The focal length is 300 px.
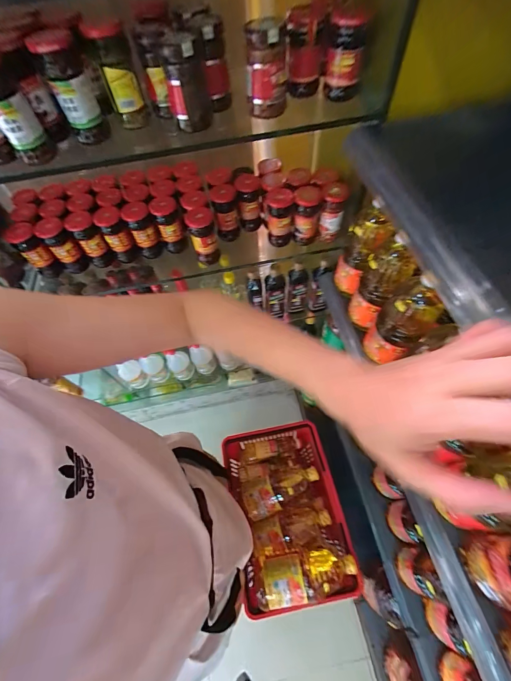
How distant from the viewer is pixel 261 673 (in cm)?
121.3

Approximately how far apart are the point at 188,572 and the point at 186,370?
1010 mm

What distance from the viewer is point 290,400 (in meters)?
1.752

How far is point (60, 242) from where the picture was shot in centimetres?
73.0

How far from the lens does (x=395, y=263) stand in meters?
0.607

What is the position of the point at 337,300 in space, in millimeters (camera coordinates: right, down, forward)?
(249, -121, 912)

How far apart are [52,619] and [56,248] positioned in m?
0.775

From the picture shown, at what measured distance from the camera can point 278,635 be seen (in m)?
1.290

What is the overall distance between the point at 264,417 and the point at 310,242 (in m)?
1.208

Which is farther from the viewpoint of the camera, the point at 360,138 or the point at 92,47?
the point at 360,138

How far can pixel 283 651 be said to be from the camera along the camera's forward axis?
125.3 centimetres

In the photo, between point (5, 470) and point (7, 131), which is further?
point (7, 131)

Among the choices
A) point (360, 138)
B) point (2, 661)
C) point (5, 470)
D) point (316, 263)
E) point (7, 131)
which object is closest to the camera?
point (2, 661)

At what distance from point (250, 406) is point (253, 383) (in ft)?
1.158

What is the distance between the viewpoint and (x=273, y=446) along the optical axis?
3.468 ft

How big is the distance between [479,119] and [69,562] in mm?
940

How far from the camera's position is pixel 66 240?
2.397ft

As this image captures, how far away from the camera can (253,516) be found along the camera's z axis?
3.060 feet

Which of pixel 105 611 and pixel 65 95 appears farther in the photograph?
pixel 65 95

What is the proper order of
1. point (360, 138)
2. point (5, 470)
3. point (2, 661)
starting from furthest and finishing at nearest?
point (360, 138) → point (5, 470) → point (2, 661)

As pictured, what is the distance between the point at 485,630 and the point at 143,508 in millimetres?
767

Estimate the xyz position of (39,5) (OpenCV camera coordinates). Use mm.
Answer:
(-312, -483, 431)

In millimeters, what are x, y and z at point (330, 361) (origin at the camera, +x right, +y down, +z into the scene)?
(71, 20, 284)
